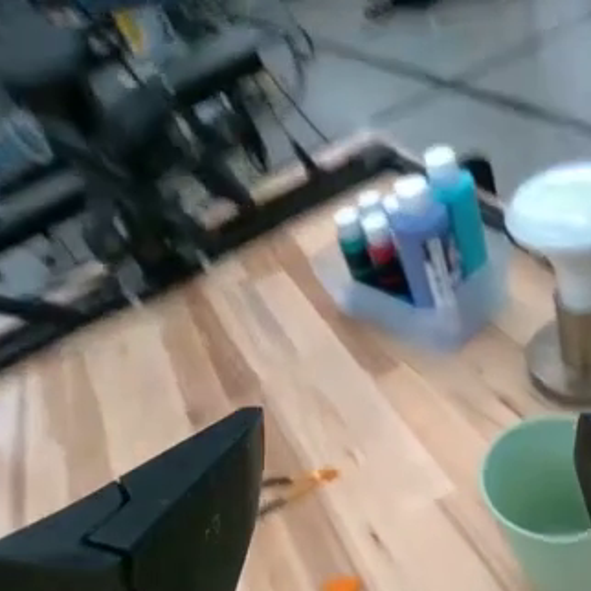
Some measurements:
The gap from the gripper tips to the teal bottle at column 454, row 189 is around 17.5 in.
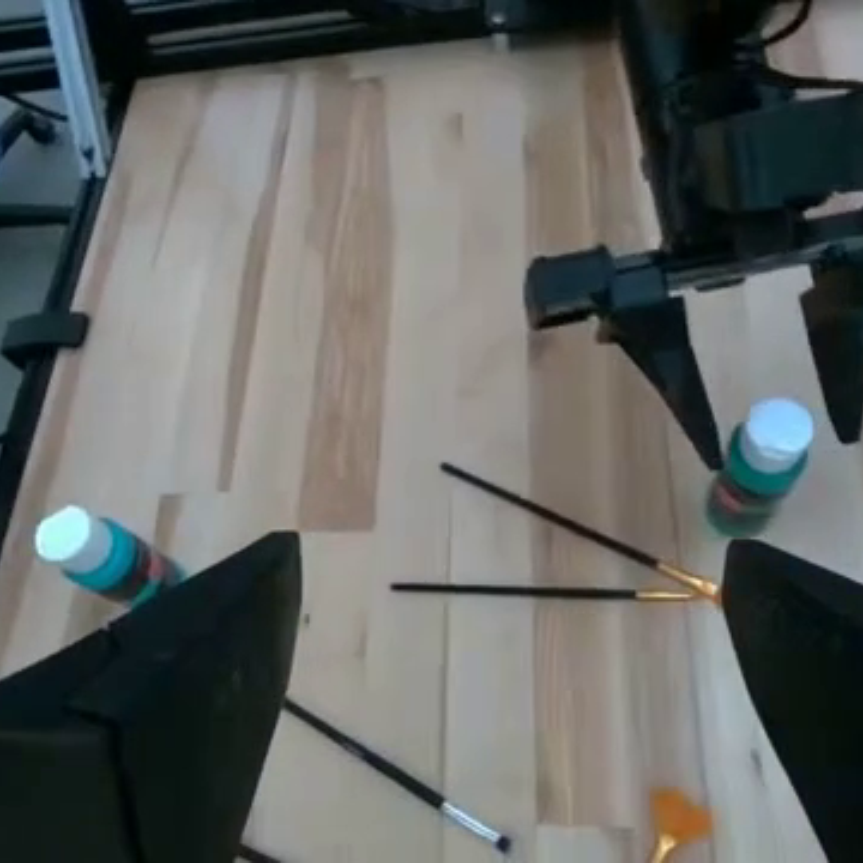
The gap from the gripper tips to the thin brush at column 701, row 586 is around 12.5 in.
